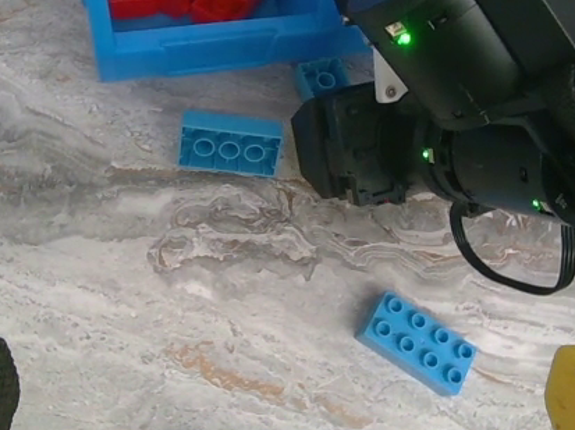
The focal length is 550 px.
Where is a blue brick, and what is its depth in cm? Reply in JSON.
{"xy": [408, 337], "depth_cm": 31.8}
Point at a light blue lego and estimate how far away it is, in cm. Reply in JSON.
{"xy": [220, 142], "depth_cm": 34.5}
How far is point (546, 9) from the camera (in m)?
0.161
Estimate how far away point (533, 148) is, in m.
0.196
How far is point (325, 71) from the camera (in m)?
0.390
